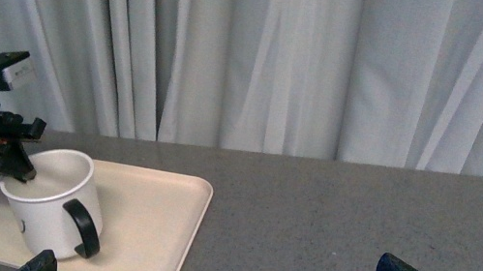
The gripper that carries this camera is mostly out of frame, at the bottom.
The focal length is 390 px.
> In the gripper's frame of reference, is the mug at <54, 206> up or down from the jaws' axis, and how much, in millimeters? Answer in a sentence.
The TCP, moving up or down in the end effector's frame to center on the mug at <54, 206>, needs to go 138 mm down.
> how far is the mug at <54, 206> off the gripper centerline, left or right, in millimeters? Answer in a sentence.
Laterally, the mug at <54, 206> lies away from the gripper tips by 133 mm to the left.
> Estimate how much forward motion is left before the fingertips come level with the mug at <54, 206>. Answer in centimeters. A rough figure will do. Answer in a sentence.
The forward distance from the fingertips along the gripper's axis to the mug at <54, 206> is 23 cm.
